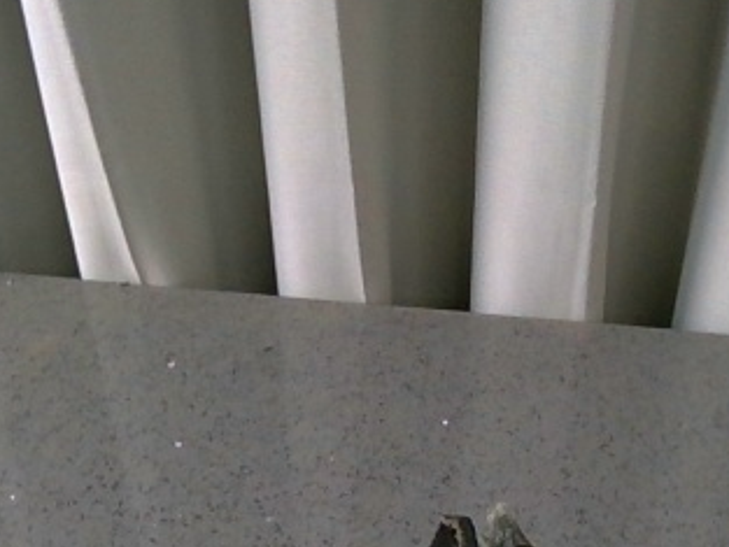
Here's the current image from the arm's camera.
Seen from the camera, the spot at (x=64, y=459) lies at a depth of 19 inches.
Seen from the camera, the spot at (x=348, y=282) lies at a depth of 24 inches.
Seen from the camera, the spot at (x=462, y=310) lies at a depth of 25 inches.
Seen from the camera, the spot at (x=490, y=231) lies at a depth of 23 inches.
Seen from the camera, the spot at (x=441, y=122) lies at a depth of 22 inches.
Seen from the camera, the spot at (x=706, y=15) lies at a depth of 20 inches.
